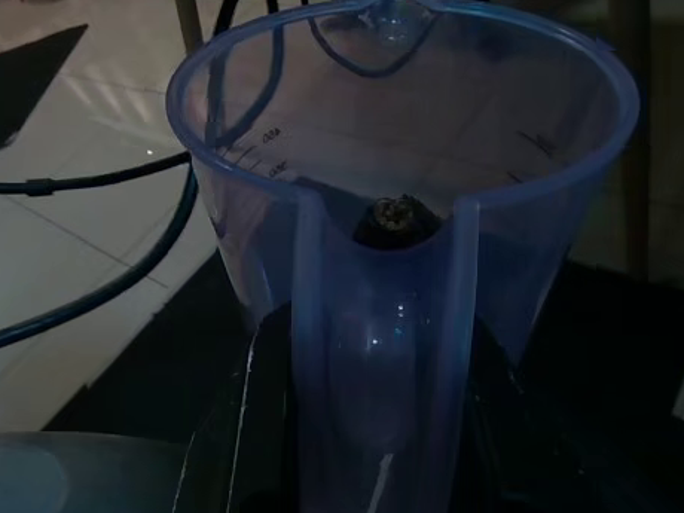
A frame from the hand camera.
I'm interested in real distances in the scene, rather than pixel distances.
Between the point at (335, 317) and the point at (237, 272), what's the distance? Around 4.5 cm, point to point.
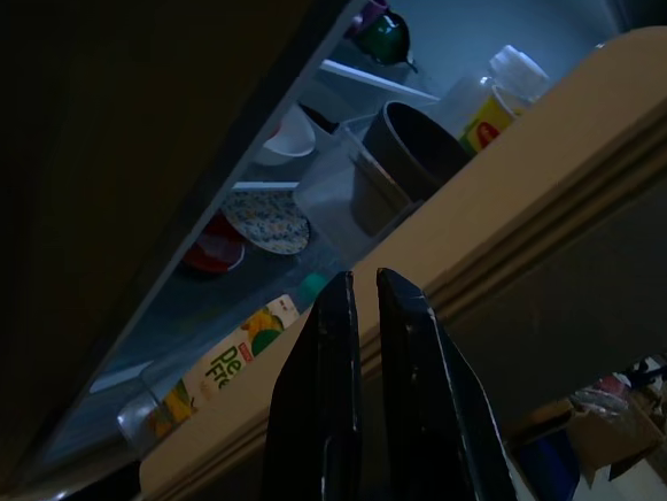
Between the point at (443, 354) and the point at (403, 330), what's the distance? Around 0.8 cm, point to point.
